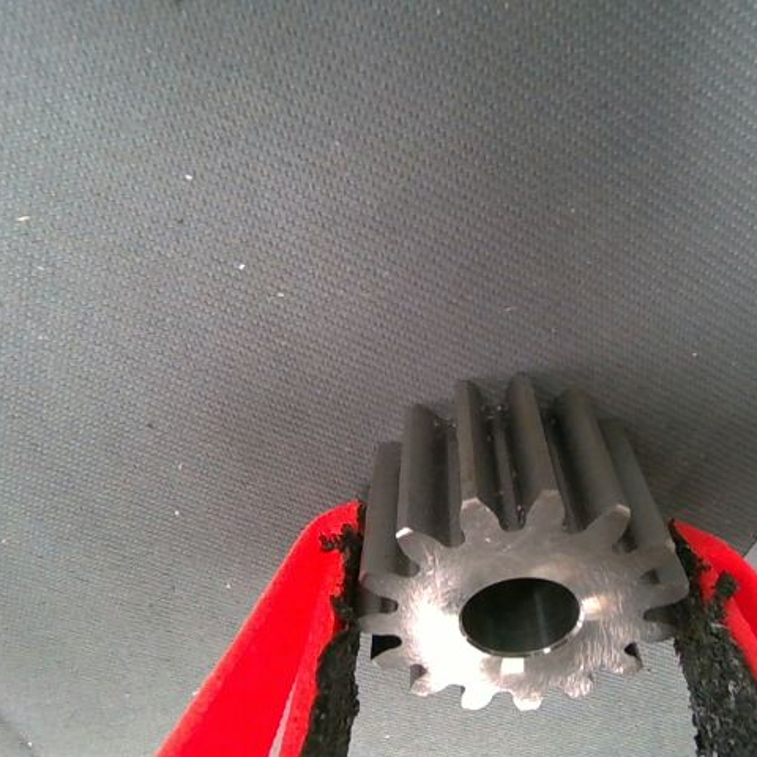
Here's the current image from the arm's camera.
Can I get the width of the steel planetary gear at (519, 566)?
1.6 inches

